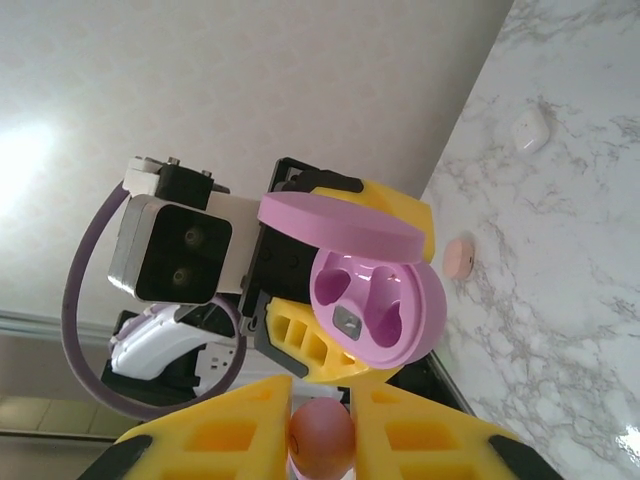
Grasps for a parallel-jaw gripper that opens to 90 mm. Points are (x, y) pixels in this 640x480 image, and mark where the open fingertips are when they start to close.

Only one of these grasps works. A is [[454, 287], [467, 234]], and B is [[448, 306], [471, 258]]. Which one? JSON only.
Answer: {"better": "A", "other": "finger_hits_object"}

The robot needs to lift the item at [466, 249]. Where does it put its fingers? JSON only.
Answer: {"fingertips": [[459, 285], [466, 237]]}

